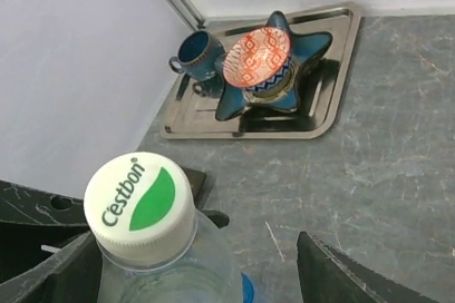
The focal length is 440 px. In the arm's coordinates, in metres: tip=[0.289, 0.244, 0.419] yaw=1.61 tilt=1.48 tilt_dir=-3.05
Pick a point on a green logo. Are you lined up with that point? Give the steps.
Green logo: pixel (154, 204)
Going straight down, the gripper lands at: (199, 243)
Offset right in the image ≈ 0.005 m (measured parallel to the ground, though from here the point appears left of the landing spot)
Offset up in the image ≈ -0.002 m
Image right, in the arm's axes = (cos(yaw), sin(yaw)) = (cos(1.61), sin(1.61)) = (-0.039, 0.999)
Image up, in the arm's axes = (-sin(yaw), cos(yaw)) = (-0.999, -0.039)
Move = offset right × image right + offset up × image up = 0.005 × (-0.039, 0.999) + (-0.002) × (-0.999, -0.039) = (0.002, 0.005) m
New position = tip + move = (0.289, 0.244) + (0.002, 0.005) = (0.291, 0.249) m
Length of the move = √(0.002² + 0.005²) = 0.005 m
Lined up (within 0.02 m)? 0.005 < 0.02, so yes
